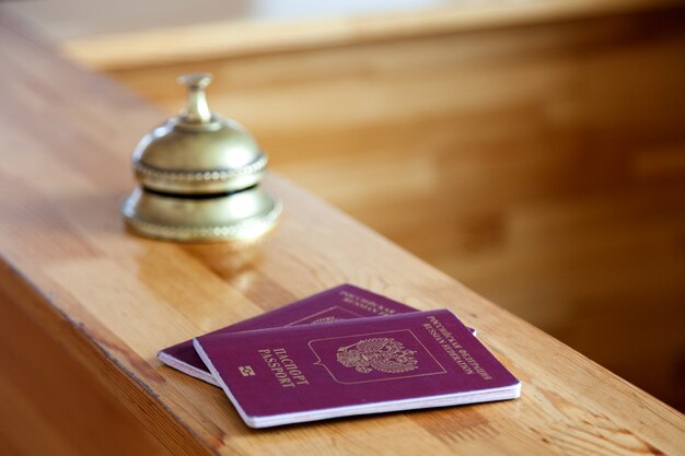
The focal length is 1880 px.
(1) How long is the bell base please, in m?
Solution: 0.084
(2) The brass service bell at (x=200, y=178) and the passport cover at (x=353, y=369): distance, in m?
Solution: 0.200
(3) The passport cover at (x=353, y=369) — real length, in m?
Solution: 0.129
(4) Could you tell me the width of the brass service bell, in m?
Solution: 0.082
(5) between the brass service bell and the passport cover at (x=353, y=369) which is further from camera
Solution: brass service bell
